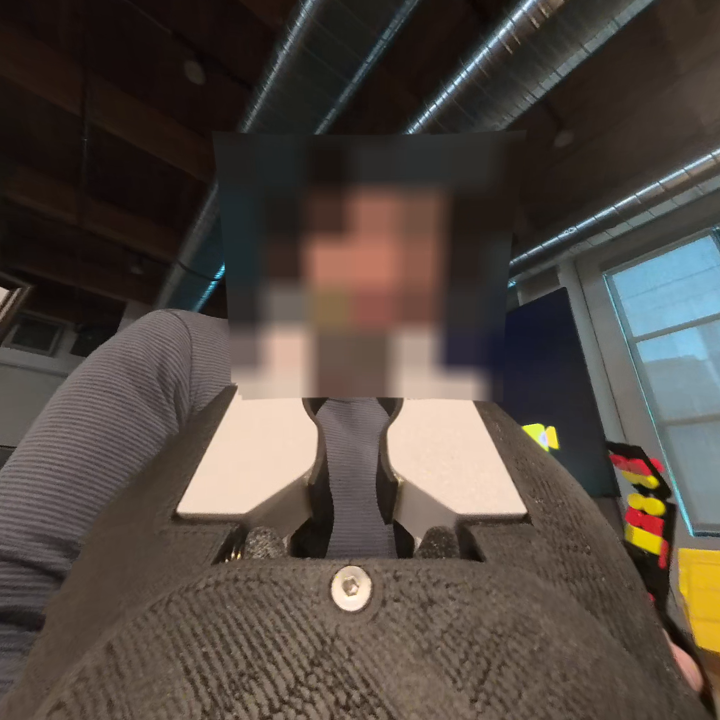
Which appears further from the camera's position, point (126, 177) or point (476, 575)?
point (126, 177)

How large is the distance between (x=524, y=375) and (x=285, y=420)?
188.0cm

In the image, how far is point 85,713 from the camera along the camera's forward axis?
40 millimetres

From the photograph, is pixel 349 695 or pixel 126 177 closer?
pixel 349 695

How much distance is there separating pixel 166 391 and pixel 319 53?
2.096 meters

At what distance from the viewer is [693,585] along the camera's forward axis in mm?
362

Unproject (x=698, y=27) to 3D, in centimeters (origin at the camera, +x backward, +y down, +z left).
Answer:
(-179.5, -175.9, -179.6)

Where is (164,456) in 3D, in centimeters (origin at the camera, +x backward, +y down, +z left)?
(-7.5, 2.1, 4.3)

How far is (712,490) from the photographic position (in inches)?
87.90

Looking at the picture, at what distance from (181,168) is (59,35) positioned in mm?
959

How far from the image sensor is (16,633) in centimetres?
16.4

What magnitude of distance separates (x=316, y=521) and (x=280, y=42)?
2253 millimetres

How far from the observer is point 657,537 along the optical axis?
16.6 cm

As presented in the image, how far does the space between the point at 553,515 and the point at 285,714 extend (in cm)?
5.2

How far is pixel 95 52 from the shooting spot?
213.4 centimetres

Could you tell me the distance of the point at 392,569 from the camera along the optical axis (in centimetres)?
5.3

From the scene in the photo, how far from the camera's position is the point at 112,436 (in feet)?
0.774

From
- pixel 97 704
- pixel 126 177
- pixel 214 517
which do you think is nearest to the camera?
pixel 97 704

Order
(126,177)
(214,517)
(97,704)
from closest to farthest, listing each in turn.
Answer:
(97,704) → (214,517) → (126,177)

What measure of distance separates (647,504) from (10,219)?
5.037 meters

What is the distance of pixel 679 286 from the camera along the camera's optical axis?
2637mm

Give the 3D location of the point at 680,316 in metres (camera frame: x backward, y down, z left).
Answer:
(-2.587, -0.328, -2.395)
